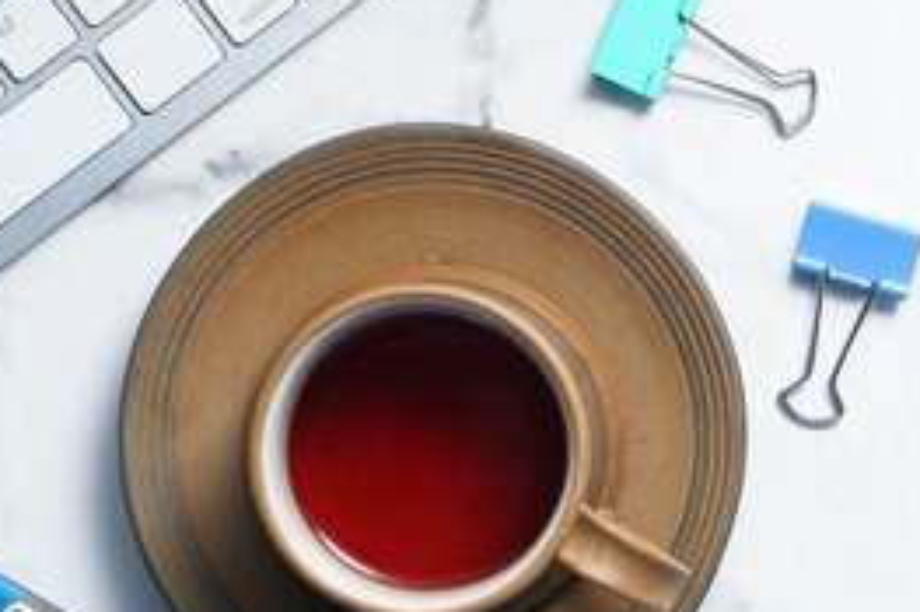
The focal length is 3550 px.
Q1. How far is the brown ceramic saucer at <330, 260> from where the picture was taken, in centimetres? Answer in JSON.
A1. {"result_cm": 69.8}

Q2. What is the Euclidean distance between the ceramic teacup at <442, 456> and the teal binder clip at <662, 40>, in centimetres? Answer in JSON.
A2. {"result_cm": 9.9}

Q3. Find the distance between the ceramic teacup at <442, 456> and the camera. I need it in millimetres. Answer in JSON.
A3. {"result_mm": 696}

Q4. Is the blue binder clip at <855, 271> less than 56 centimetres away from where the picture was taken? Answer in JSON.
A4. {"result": false}

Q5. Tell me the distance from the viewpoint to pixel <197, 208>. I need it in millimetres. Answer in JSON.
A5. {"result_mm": 720}

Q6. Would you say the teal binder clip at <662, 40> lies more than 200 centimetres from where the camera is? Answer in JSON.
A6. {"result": false}

